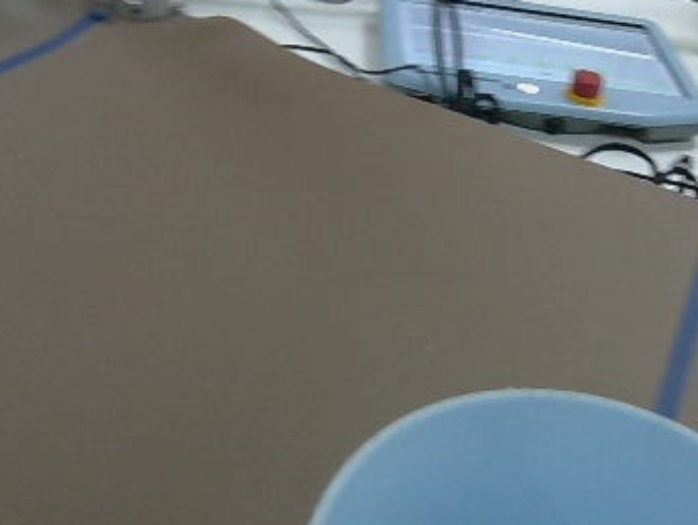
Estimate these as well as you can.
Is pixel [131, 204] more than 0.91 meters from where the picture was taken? no
